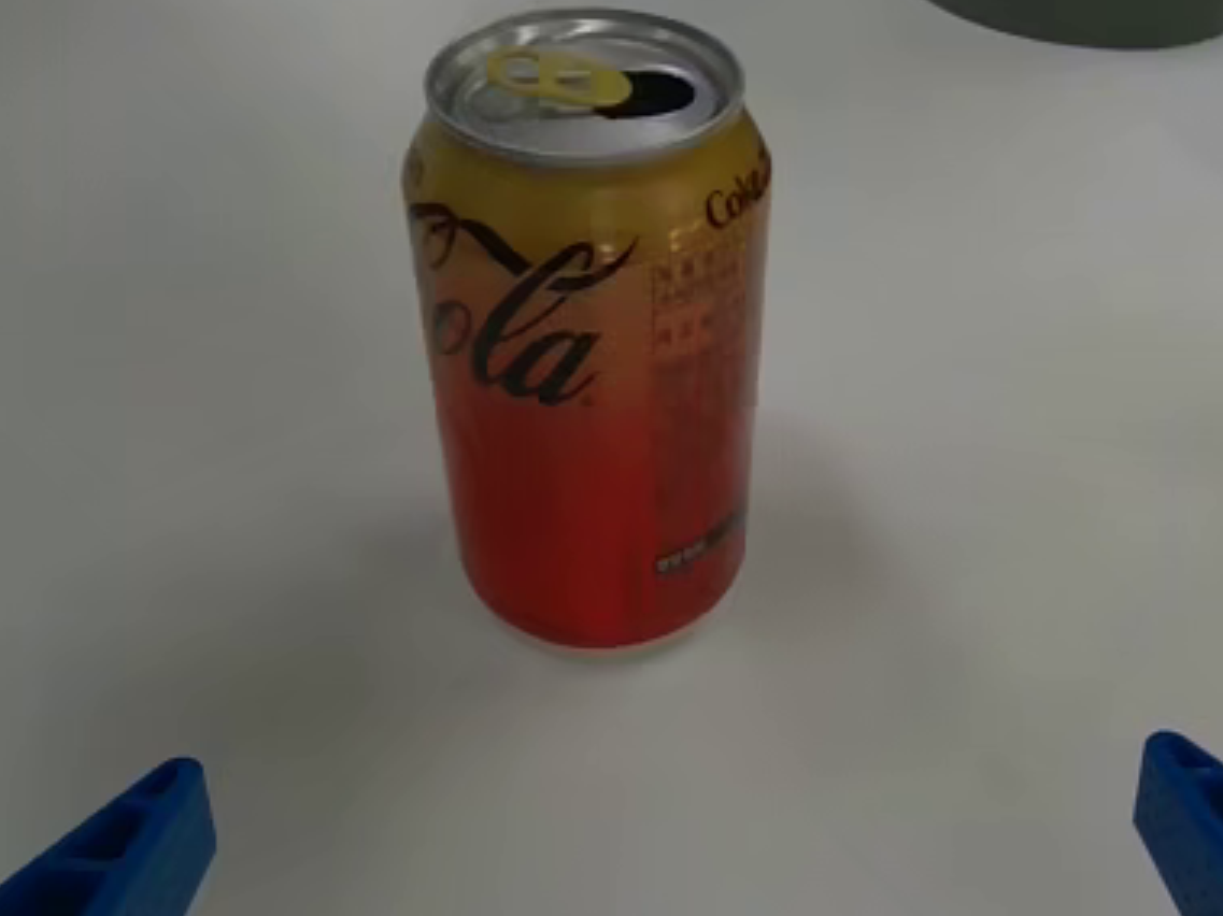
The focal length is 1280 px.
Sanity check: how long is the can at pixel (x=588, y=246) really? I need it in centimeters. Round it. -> roughly 13 cm
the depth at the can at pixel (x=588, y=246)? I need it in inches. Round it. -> roughly 8 in
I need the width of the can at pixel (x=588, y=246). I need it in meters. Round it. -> roughly 0.06 m
